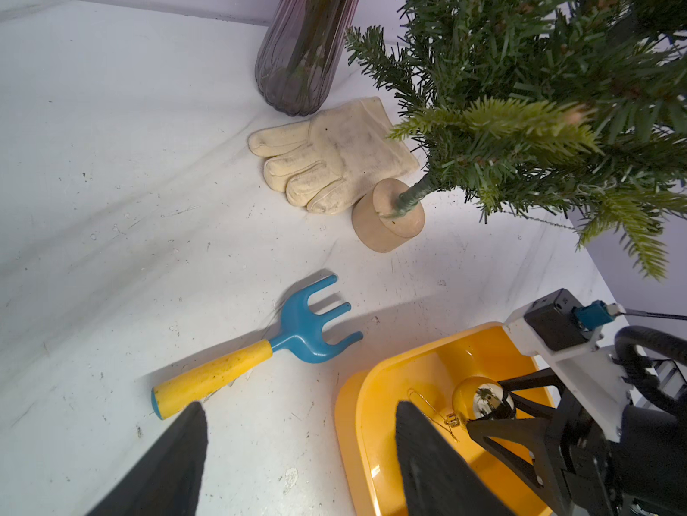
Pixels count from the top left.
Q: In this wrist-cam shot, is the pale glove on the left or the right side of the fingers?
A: right
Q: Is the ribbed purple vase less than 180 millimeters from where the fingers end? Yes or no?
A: no
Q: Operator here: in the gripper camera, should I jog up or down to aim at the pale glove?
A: up
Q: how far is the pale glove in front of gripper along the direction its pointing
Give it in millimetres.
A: about 346 millimeters
